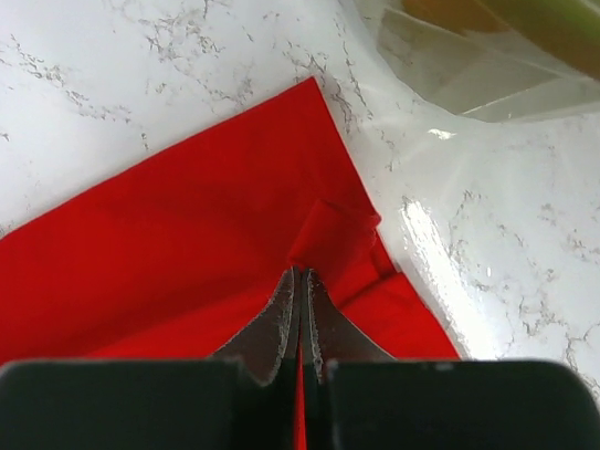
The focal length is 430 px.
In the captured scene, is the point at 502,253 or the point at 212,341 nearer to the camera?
the point at 502,253

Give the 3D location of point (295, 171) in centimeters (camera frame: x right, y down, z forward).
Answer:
(-0.2, -2.8, 22.7)

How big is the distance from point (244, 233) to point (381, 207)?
7.5cm

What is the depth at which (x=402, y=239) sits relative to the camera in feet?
0.741

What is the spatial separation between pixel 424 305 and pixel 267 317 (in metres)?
0.149

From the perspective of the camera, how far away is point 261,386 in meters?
0.042

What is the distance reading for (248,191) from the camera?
0.763 feet

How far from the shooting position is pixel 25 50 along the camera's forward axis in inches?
9.52

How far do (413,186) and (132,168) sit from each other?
15.4cm

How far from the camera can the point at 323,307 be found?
107mm

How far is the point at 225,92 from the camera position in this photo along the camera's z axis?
229 millimetres

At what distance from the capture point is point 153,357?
24.8cm

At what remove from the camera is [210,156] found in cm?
23.3

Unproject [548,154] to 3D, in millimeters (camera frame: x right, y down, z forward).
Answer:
(123, -35, 210)

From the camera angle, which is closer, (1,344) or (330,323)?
(330,323)

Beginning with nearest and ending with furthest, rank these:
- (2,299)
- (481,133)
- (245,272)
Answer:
(481,133)
(245,272)
(2,299)

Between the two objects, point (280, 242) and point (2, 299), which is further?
point (2, 299)

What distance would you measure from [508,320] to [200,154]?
0.610 feet

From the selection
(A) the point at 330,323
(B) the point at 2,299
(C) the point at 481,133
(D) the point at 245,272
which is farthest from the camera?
(B) the point at 2,299

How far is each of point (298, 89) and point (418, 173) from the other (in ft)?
0.246

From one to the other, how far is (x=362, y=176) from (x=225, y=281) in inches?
3.70

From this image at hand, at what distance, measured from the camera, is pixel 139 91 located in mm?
236

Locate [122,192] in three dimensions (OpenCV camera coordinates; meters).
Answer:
(-0.100, -0.018, 0.244)
